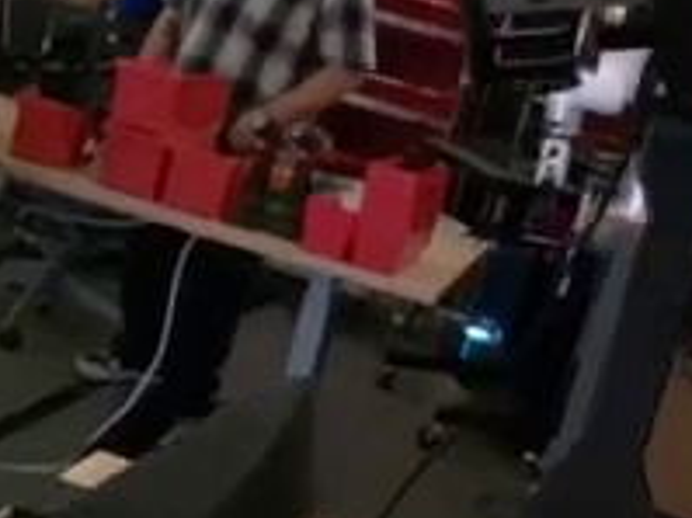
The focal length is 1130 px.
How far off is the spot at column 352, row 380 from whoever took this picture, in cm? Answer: That's 405.2 centimeters.
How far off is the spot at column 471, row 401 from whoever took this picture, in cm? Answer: That's 400.1 centimeters.
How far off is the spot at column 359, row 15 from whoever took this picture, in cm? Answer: That's 316.0 centimeters.
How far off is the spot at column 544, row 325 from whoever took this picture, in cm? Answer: That's 366.1 centimeters.
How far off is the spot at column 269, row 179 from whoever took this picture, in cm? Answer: That's 258.1 centimeters.
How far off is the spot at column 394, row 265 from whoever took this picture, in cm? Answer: That's 239.7 centimeters.
